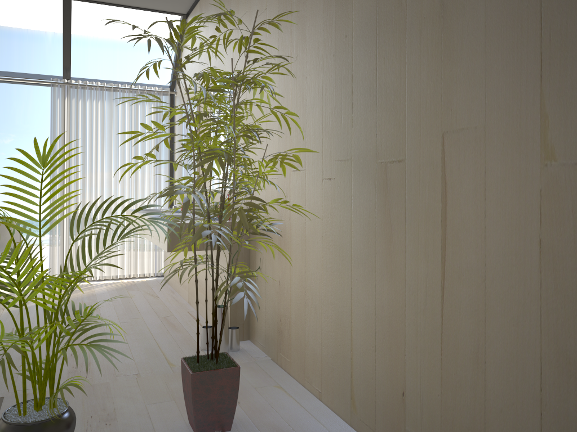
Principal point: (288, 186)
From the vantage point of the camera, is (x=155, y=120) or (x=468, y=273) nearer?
(x=468, y=273)

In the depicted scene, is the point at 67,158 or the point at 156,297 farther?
the point at 156,297

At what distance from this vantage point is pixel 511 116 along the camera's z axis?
1336mm

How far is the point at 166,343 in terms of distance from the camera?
3178 millimetres

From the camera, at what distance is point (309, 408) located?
224cm

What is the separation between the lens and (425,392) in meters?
1.65

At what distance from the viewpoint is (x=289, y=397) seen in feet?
7.73

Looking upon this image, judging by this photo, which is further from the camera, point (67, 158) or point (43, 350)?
point (43, 350)

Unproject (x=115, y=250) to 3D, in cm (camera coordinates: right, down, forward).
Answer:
(-183, 68, 527)

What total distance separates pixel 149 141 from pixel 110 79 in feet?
34.8

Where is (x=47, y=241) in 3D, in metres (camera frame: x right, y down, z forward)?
(-6.96, 1.60, 14.37)

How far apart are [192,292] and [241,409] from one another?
2.02 metres

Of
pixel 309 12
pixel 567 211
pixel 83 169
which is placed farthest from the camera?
pixel 83 169

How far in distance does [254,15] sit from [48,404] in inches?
96.9

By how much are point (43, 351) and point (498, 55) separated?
117 inches

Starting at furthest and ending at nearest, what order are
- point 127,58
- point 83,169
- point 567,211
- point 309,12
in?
point 127,58 → point 83,169 → point 309,12 → point 567,211

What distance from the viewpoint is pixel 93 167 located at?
5.22m

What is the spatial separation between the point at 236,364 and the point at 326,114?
1159 mm

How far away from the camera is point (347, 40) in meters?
2.13

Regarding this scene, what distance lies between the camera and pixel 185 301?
4.36 meters

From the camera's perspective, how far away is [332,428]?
2051 millimetres

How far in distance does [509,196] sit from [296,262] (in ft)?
4.63

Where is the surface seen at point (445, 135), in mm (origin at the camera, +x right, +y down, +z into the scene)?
(495, -158, 1568)
